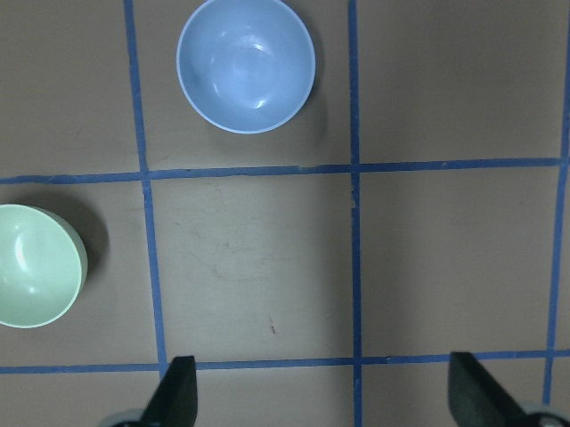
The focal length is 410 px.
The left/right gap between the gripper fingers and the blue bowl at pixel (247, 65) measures 5.8 cm to the left.
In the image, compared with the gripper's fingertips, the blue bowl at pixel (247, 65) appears higher.
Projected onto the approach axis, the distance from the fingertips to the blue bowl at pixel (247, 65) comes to 30.8 cm.
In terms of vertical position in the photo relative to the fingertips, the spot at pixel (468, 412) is further down.
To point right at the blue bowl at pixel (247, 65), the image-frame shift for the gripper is up.
